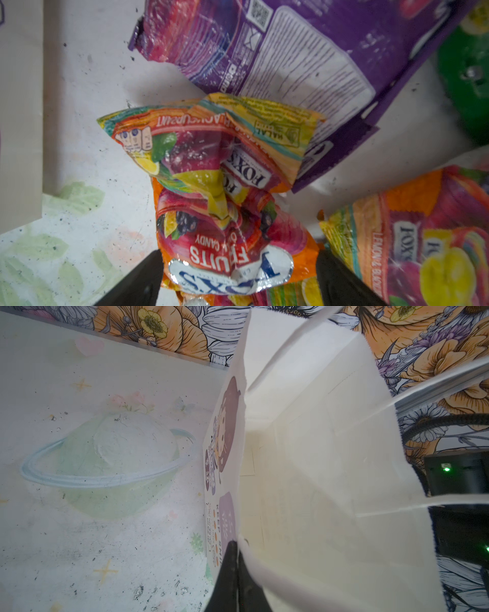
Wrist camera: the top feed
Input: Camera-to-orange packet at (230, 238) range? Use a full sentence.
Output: The z-distance from the camera to the orange packet at (230, 238) is 9.9 cm.
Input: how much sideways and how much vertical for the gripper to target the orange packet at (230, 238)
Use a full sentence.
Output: To point right at the orange packet at (230, 238), I need to shift 0.4 cm left and 0.6 cm up.
